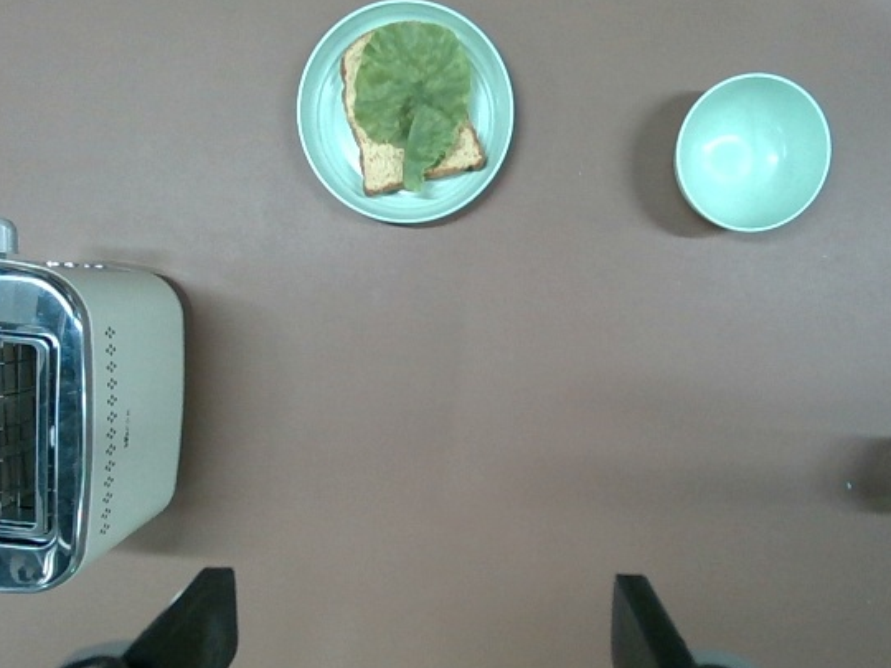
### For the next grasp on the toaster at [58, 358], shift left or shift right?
Left.

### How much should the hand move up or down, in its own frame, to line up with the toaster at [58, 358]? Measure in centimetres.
Up: 4.2 cm.

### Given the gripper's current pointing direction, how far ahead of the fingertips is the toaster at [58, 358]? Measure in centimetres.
29.7 cm.

